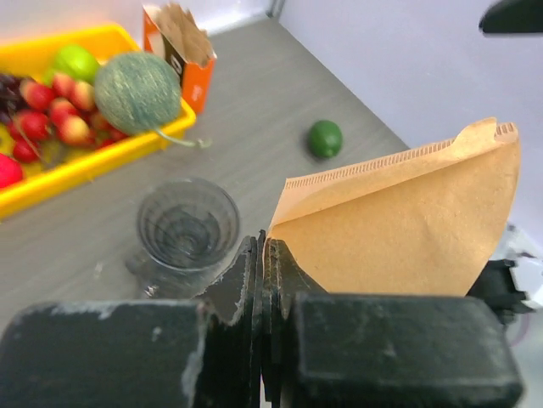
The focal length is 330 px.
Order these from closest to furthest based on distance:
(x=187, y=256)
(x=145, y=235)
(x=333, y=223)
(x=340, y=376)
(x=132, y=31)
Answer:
(x=340, y=376) → (x=333, y=223) → (x=145, y=235) → (x=187, y=256) → (x=132, y=31)

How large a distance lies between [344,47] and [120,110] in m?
0.584

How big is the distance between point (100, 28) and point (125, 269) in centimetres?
42.0

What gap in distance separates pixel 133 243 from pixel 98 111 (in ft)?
0.670

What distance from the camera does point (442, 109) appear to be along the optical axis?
72.1cm

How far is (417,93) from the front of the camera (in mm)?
739

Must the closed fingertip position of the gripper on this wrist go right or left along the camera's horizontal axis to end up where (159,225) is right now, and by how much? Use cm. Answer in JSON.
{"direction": "left", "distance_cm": 12.0}

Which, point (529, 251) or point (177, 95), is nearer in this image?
point (177, 95)

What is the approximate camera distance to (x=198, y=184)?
36.7cm

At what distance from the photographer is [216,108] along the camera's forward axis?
0.651m

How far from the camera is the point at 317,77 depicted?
2.625ft

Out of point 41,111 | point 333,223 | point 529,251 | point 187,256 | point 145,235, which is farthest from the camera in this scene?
point 529,251

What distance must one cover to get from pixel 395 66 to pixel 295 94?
23.4 cm

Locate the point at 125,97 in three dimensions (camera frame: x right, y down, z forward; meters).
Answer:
(-0.193, -0.142, 0.434)

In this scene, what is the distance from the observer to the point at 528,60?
22.93 inches

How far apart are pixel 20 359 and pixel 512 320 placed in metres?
0.614

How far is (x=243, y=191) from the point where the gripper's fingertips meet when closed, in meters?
0.436

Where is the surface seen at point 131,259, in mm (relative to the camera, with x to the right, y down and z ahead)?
(-196, 75, 463)

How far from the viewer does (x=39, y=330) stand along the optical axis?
32 mm

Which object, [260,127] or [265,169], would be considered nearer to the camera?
[265,169]

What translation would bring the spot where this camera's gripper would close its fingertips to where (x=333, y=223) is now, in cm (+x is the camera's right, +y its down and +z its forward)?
(3.1, -1.0, 0.0)

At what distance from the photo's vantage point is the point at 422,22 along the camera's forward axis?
664 mm

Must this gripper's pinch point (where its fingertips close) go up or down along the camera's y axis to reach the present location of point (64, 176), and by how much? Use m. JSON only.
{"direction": "up", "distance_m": 0.057}

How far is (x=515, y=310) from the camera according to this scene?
47.0 centimetres

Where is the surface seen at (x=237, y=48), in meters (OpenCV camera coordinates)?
(-0.078, -0.358, 0.759)

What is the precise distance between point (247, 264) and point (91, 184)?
47.6 cm
